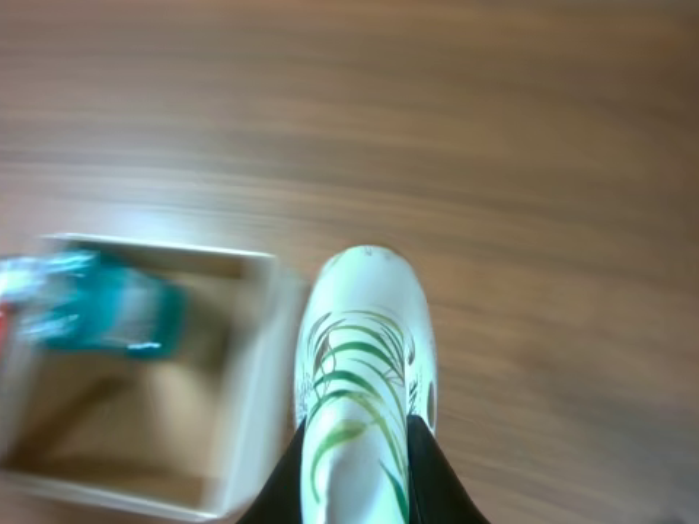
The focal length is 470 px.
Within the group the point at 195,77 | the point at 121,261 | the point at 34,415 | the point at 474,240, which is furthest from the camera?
the point at 195,77

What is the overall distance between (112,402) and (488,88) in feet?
1.58

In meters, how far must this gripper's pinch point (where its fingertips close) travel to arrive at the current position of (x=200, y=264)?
0.35

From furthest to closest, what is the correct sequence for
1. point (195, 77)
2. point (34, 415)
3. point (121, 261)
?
point (195, 77)
point (34, 415)
point (121, 261)

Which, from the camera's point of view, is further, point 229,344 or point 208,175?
point 208,175

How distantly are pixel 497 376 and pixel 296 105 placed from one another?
34.3 centimetres

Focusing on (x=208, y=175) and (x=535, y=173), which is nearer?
(x=535, y=173)

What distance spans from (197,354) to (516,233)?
0.32 meters

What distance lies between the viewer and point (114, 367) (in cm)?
46.6

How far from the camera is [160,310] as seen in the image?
1.405ft

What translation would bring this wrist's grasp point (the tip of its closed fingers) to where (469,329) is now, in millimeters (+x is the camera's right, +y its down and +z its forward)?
(103, 26, 323)

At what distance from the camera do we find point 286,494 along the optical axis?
0.202ft

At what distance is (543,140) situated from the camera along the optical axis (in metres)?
0.45

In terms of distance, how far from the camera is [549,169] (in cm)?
44.3

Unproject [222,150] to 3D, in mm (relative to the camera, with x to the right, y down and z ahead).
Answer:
(-135, -119, 512)

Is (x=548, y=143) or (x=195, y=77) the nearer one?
(x=548, y=143)

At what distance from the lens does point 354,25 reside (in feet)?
1.73

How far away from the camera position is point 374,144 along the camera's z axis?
482 millimetres

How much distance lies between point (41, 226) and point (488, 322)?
1.566ft

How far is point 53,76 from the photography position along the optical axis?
580 millimetres

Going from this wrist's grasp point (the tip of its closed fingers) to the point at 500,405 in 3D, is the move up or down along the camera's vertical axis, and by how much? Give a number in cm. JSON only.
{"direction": "down", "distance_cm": 8.8}

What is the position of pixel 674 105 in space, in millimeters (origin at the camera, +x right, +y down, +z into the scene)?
(317, -153, 438)

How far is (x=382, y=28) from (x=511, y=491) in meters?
0.48

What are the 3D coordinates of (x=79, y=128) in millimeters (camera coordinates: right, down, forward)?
(-307, -152, 552)

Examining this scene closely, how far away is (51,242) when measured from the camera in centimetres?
51.6

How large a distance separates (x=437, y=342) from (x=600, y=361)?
0.457 feet

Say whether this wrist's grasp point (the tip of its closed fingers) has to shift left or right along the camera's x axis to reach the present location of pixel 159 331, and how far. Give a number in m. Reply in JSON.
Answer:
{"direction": "left", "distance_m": 0.174}
